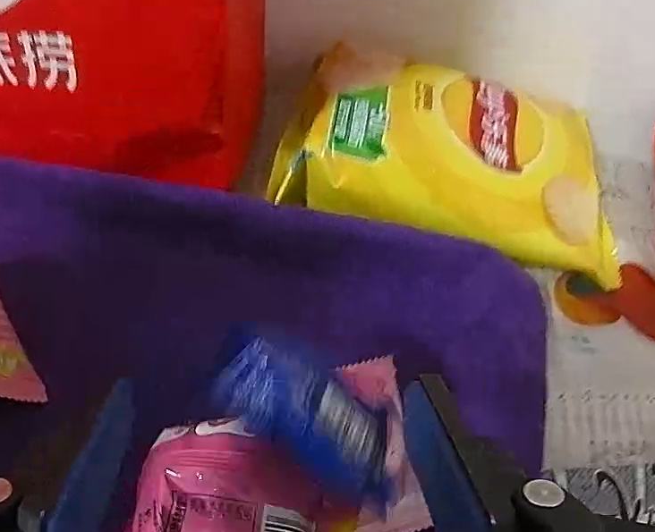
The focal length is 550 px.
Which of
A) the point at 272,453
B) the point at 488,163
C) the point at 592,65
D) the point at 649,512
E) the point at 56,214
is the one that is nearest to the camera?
the point at 272,453

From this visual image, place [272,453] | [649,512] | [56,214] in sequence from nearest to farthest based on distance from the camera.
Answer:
1. [272,453]
2. [649,512]
3. [56,214]

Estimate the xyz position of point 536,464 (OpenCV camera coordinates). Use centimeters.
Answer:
(8.1, 7.5, 19.1)

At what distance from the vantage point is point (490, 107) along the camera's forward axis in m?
0.280

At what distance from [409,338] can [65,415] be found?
0.484 ft

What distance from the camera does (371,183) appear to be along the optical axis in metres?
0.251

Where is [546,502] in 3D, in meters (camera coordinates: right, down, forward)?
(0.034, 0.036, 0.075)

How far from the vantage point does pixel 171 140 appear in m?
0.230

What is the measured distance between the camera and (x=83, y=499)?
0.078m

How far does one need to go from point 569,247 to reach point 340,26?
0.178 m

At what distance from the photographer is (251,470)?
0.472 feet

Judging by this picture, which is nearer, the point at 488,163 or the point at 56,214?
the point at 56,214

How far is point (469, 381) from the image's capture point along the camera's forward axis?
214 millimetres

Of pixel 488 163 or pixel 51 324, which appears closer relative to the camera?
pixel 51 324

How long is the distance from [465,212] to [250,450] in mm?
156

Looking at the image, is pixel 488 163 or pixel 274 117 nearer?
pixel 488 163

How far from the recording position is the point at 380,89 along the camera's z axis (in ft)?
0.888

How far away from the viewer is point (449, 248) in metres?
0.237

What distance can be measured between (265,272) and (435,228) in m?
0.081

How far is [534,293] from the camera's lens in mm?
239

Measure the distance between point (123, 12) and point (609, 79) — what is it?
11.60 inches

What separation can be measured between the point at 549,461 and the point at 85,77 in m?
0.255

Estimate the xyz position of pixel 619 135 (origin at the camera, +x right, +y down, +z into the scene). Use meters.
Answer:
(0.210, -0.090, 0.347)
